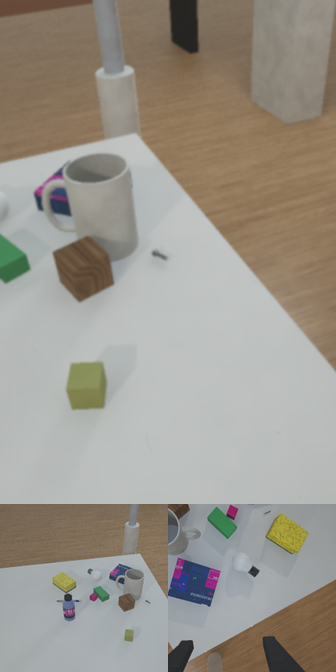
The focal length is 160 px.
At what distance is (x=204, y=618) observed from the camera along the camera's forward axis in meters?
0.444

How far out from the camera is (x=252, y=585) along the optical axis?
1.551 feet

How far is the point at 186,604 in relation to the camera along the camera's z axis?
1.410 feet

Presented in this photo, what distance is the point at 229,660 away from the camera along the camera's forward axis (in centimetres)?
108.2

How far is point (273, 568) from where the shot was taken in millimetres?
485

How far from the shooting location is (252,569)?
0.433m

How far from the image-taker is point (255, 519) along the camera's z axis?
46.4 cm

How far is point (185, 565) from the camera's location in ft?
1.290

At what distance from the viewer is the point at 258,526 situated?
467 mm
